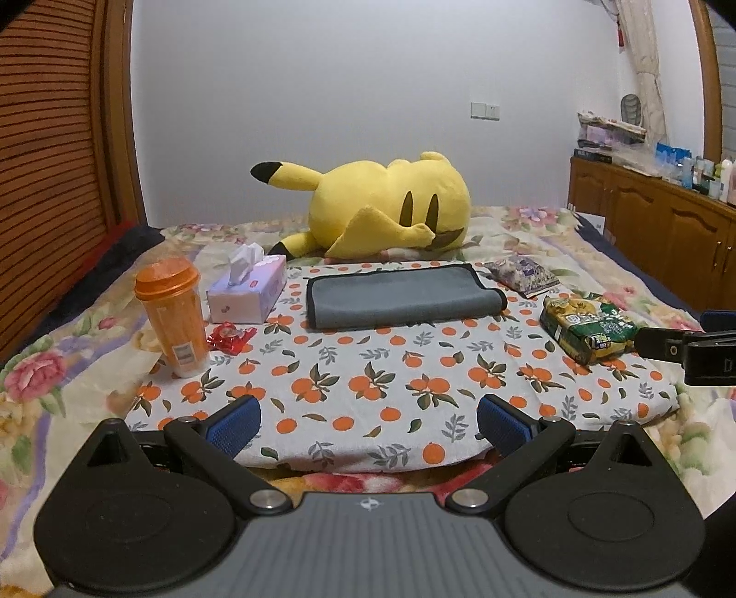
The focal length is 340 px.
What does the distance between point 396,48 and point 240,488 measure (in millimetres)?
1932

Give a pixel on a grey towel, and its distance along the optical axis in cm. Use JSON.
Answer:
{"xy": [400, 296], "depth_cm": 53.1}

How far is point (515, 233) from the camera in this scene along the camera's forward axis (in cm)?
95.0

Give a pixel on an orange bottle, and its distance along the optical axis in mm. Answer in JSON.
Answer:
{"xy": [172, 317], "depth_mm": 340}

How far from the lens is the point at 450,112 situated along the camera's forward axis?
154.7 cm

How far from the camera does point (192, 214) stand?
1709mm

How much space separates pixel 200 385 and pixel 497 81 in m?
1.966

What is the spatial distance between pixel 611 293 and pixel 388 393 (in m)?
0.580

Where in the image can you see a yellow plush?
(381, 207)

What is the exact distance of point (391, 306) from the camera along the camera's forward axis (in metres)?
0.495

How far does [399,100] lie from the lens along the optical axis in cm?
150.9

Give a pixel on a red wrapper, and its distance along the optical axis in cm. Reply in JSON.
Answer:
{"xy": [229, 335], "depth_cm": 44.4}

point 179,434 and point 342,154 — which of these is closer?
point 179,434

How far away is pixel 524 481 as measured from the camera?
0.065 meters

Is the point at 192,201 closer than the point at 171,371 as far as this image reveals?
No

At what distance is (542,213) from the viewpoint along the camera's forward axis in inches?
41.85

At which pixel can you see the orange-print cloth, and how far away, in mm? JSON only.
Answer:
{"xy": [368, 386], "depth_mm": 375}

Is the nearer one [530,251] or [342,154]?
[530,251]

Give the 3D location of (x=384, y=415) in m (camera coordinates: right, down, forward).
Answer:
(0.013, 0.098, 0.335)

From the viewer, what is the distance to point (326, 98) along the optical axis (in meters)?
1.479

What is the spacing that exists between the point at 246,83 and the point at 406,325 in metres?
1.674

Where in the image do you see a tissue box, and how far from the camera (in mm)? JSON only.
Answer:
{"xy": [248, 292], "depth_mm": 473}

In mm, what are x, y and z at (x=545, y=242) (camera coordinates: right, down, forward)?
(506, -220, 890)
